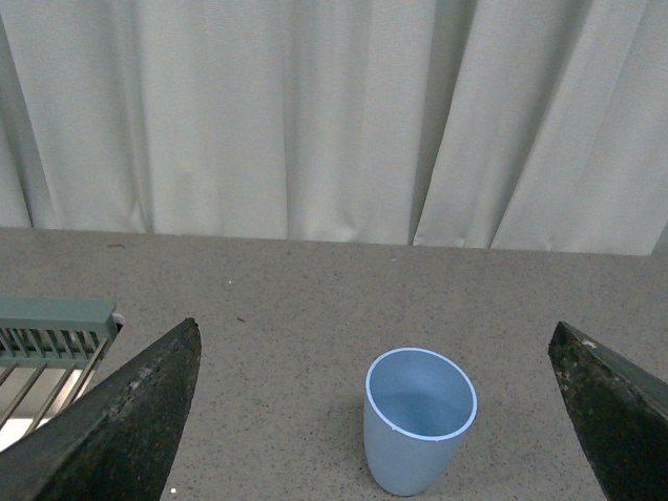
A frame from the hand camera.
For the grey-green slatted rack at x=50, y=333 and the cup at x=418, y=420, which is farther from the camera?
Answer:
The grey-green slatted rack
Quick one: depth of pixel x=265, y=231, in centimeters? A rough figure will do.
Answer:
65cm
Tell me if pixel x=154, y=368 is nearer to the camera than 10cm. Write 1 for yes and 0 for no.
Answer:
1
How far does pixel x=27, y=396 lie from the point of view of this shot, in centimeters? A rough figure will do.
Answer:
44cm
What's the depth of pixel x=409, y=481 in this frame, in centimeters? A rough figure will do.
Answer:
31cm
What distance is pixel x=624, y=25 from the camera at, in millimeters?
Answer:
489mm
